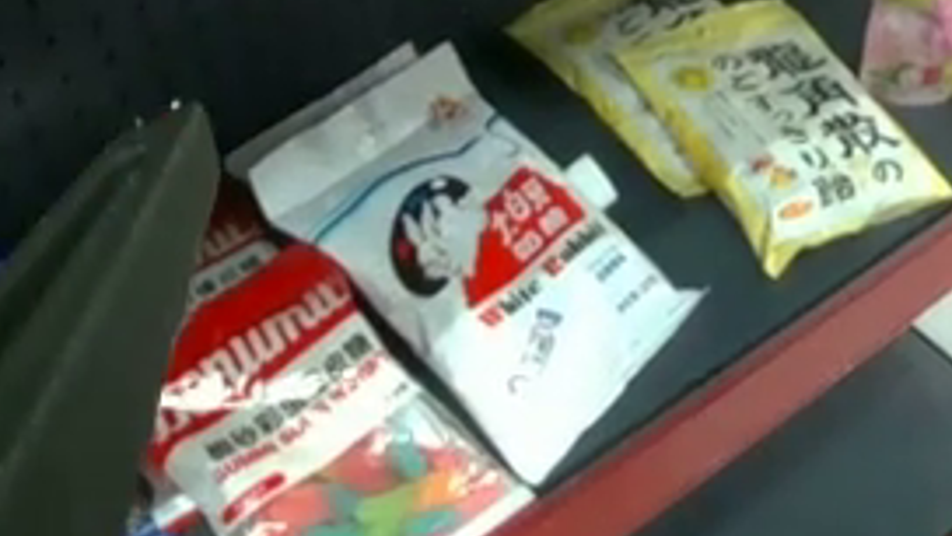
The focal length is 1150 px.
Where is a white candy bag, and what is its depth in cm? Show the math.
Pixel: (523, 292)
Endpoints: (336, 112), (618, 394)
Apparent span = sqrt((618 - 336)^2 + (394 - 112)^2) = 399 px
True span: about 20.9 cm
Depth = focal length * true span / apparent span = 1150 * 20.9 / 399 = 60.2 cm
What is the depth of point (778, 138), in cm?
65.1
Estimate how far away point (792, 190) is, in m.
0.627
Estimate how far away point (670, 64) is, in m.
0.693
